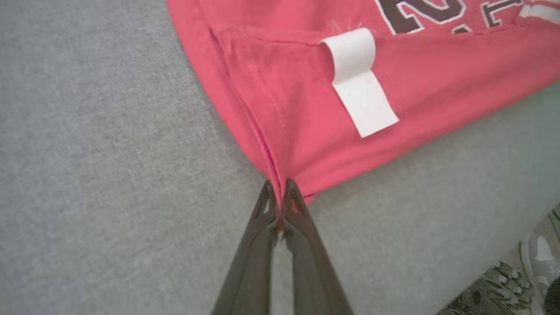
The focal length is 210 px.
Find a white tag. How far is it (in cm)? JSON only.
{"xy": [361, 87], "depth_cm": 12.0}
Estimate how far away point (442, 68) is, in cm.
14.0
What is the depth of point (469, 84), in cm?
14.3
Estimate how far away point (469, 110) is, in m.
0.144
